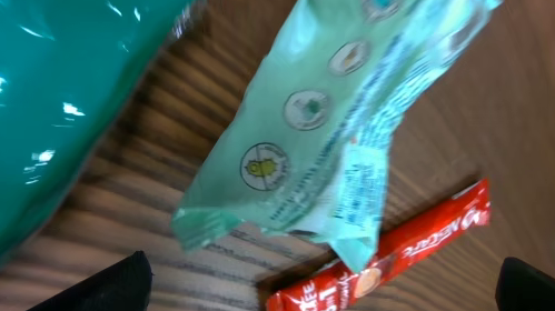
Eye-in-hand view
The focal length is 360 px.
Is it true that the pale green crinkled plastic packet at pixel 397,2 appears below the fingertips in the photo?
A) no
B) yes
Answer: A
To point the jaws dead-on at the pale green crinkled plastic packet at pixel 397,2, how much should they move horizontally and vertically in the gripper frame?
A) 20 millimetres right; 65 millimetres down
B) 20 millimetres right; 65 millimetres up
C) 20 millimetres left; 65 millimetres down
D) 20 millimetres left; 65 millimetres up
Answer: B
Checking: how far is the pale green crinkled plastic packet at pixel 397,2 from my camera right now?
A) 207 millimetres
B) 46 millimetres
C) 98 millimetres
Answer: C
